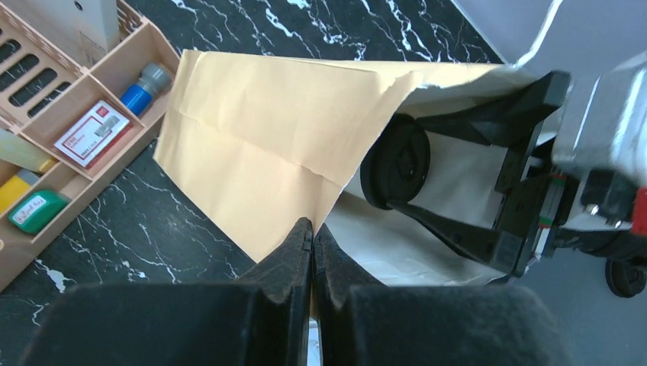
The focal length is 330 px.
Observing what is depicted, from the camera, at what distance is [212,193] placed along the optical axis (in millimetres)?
211

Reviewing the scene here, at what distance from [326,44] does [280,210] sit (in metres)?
0.413

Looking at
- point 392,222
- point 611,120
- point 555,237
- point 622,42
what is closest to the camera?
point 611,120

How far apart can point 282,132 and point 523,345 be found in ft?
0.489

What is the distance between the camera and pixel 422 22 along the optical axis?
565 millimetres

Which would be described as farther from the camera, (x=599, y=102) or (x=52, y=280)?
(x=52, y=280)

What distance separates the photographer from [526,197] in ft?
0.644

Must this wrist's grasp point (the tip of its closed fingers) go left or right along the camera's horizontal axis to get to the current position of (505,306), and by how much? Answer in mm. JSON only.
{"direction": "right", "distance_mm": 21}

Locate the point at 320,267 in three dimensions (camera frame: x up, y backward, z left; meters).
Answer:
(-0.022, -0.092, -0.001)

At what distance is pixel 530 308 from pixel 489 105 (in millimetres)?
237

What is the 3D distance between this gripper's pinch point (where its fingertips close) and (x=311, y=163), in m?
0.028

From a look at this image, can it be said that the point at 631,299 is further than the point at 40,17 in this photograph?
Yes

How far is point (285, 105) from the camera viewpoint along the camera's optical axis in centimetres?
16.9

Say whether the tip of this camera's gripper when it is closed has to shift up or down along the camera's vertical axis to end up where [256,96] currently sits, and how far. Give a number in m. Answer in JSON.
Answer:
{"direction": "up", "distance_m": 0.070}

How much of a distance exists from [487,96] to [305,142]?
0.151 m

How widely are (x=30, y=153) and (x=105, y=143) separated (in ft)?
0.220

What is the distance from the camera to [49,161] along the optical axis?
0.327 m

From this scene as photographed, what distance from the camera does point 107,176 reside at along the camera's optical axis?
14.58 inches

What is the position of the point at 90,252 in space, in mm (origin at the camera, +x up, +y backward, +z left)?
(-76, -376, 262)

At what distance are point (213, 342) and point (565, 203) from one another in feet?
0.673

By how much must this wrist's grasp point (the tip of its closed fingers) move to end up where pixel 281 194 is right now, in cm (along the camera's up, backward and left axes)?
(1.3, -1.2, 1.5)

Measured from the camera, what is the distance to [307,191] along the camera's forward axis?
0.148 meters

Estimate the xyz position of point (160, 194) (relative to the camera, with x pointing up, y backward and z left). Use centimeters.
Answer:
(-1.0, -40.7, 19.4)

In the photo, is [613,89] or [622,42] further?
[622,42]

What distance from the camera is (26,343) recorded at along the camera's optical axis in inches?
13.69

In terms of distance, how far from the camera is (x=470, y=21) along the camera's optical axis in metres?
0.600

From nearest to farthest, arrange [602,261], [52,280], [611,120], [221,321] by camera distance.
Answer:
[221,321]
[611,120]
[52,280]
[602,261]
